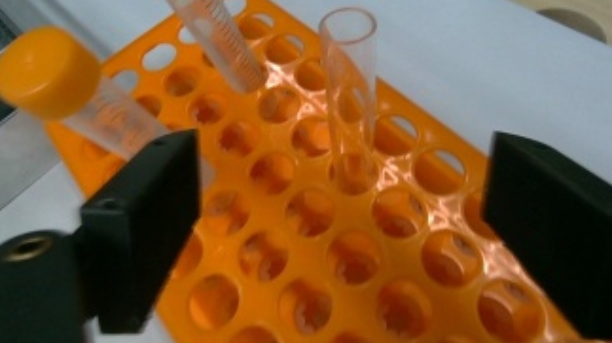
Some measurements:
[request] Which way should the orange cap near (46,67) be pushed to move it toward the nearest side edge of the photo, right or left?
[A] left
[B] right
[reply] A
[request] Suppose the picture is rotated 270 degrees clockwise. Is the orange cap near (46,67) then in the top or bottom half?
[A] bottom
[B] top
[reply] A
